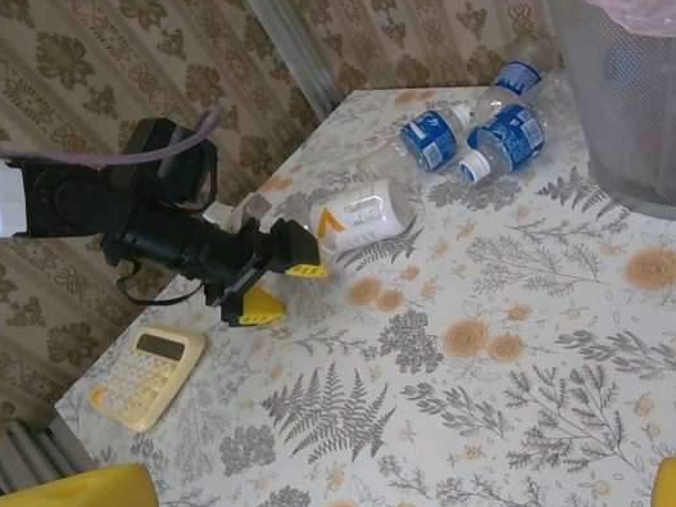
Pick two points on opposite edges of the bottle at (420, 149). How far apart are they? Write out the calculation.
True size ≈ 6.5 cm
Edges: (405, 126), (435, 170)
Size in the image = √((435 − 405)² + (170 − 126)²) = 53 px
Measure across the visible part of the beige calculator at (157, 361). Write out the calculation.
True size ≈ 12.8 cm
Edges: (114, 420), (182, 328)
Size in the image = √((182 − 114)² + (420 − 328)²) = 114 px
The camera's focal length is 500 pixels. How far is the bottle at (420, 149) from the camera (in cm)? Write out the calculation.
Depth = focal length × true size ÷ size in the image = 500 × 6.5 ÷ 53 = 61.3 cm
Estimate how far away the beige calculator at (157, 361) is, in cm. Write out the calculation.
Depth = focal length × true size ÷ size in the image = 500 × 12.8 ÷ 114 = 56.1 cm
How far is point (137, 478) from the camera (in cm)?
8.9
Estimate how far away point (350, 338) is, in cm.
52.5
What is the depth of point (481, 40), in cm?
68.9
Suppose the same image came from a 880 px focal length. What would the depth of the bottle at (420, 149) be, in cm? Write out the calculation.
Depth = focal length × true size ÷ size in the image = 880 × 6.5 ÷ 53 = 107.9 cm
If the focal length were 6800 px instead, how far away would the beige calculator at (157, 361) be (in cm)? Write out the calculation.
Depth = focal length × true size ÷ size in the image = 6800 × 12.8 ÷ 114 = 763.5 cm
